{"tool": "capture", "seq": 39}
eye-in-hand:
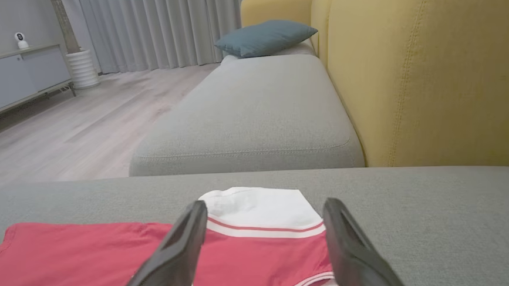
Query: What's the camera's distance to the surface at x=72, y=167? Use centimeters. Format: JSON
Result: {"result_cm": 147.4}
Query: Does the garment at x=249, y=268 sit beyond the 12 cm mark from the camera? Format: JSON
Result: {"result": true}
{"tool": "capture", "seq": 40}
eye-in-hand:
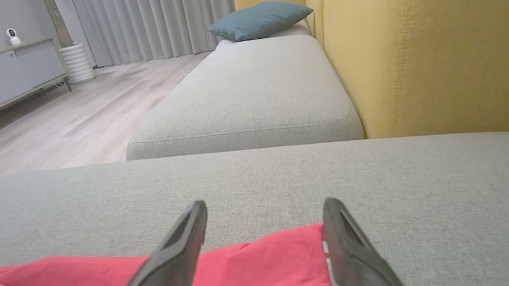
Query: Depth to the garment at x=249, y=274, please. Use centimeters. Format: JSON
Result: {"result_cm": 19.1}
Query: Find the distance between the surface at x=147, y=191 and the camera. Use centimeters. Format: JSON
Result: {"result_cm": 38.8}
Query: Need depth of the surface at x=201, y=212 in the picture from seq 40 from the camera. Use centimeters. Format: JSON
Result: {"result_cm": 10.0}
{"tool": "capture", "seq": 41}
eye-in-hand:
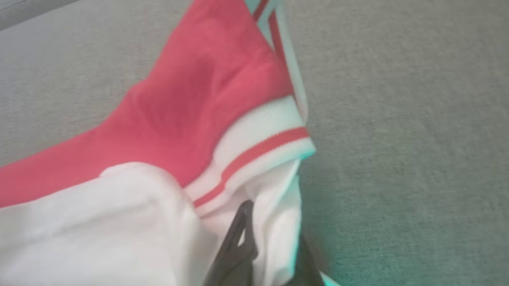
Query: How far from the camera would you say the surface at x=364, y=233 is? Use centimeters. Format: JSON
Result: {"result_cm": 13.1}
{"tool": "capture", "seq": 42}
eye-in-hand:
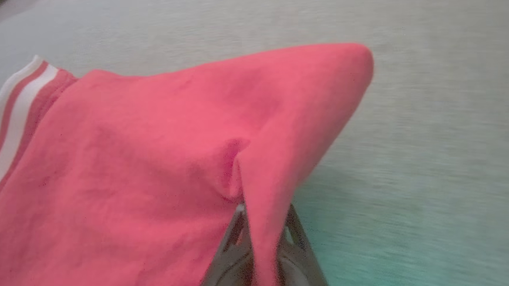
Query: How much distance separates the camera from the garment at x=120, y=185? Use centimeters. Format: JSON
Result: {"result_cm": 12.4}
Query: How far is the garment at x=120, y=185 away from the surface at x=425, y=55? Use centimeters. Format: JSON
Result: {"result_cm": 18.1}
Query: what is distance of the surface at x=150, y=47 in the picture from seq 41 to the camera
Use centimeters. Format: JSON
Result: {"result_cm": 23.7}
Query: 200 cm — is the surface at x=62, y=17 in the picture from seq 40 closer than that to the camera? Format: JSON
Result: {"result": false}
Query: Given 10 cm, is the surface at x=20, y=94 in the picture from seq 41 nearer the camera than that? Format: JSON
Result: {"result": false}
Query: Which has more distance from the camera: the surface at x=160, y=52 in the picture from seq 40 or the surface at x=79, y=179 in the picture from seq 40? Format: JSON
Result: {"result": "surface at x=160, y=52 in the picture from seq 40"}
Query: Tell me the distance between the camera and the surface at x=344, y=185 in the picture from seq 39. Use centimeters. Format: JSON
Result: {"result_cm": 40.4}
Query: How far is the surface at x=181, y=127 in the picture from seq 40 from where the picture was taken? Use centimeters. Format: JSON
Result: {"result_cm": 68.2}
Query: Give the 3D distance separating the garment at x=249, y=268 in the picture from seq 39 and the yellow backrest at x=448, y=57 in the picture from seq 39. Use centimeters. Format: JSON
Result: {"result_cm": 44.8}
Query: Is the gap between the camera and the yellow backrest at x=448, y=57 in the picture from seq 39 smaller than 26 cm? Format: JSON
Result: {"result": false}
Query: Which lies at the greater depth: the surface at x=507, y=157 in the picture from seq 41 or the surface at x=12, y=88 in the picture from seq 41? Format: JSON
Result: {"result": "surface at x=12, y=88 in the picture from seq 41"}
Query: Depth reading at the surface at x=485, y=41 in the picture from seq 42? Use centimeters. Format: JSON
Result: {"result_cm": 17.3}
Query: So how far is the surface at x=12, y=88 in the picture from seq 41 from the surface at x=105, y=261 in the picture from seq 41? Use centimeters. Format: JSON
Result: {"result_cm": 23.3}
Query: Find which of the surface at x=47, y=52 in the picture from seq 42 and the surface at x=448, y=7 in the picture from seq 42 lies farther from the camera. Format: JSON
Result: {"result": "surface at x=47, y=52 in the picture from seq 42"}
